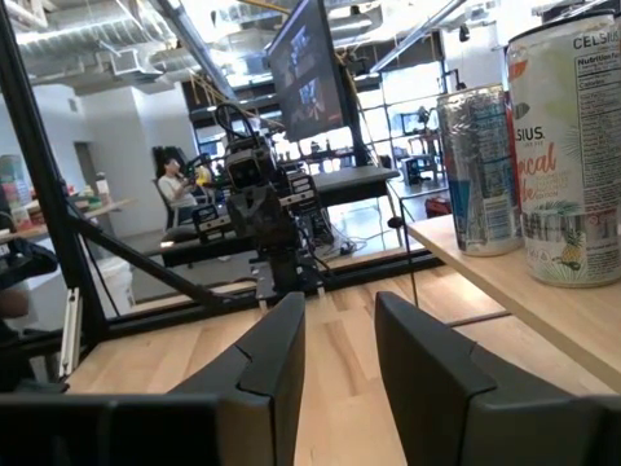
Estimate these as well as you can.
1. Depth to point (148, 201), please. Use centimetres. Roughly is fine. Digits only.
486
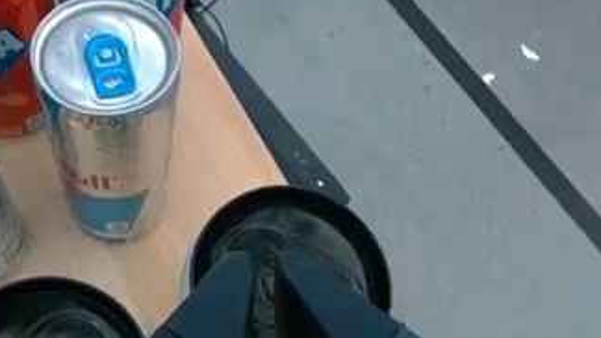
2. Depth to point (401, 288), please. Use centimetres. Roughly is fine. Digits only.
141
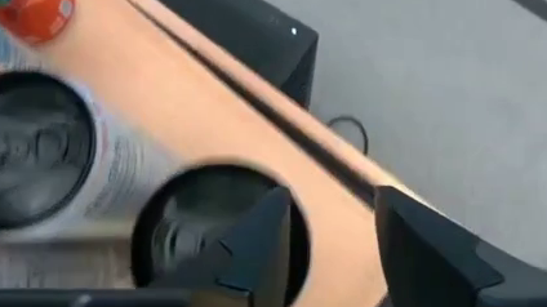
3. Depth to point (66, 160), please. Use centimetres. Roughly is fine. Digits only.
14
